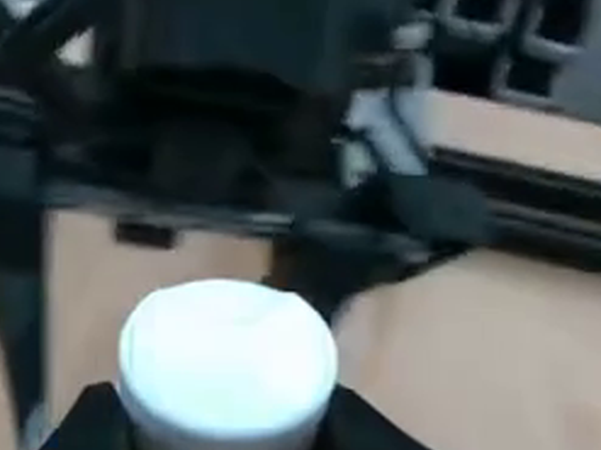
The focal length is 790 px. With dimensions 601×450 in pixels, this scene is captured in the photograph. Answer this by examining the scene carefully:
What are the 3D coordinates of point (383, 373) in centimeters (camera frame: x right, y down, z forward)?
(4.0, 7.6, 40.8)

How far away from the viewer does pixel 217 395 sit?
0.282 ft

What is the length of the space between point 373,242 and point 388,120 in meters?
0.284

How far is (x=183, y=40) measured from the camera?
0.178 meters

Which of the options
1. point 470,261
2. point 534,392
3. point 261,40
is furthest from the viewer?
point 470,261

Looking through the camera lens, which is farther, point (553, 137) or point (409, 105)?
point (553, 137)

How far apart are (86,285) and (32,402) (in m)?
0.223

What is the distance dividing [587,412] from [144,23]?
0.330 m

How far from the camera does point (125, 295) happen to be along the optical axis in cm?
41.0

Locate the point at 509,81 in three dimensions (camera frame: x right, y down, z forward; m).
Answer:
(0.544, -0.379, 2.282)

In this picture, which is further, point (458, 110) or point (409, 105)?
point (458, 110)

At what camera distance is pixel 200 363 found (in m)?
0.089

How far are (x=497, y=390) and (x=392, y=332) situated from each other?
2.34 inches

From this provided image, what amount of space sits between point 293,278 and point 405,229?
0.113 ft

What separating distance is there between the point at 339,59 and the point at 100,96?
64mm

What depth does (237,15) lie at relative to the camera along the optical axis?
180 millimetres

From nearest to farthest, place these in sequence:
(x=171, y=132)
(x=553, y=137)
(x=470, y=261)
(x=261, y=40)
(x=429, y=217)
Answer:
(x=261, y=40) < (x=171, y=132) < (x=429, y=217) < (x=470, y=261) < (x=553, y=137)

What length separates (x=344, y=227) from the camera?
23.2 centimetres

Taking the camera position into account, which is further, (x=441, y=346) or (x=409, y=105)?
(x=409, y=105)

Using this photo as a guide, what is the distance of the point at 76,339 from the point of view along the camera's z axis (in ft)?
1.241

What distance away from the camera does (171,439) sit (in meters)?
0.084

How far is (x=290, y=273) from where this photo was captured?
22.7 centimetres

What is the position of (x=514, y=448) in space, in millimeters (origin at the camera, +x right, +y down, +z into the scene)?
(100, 107, 390)
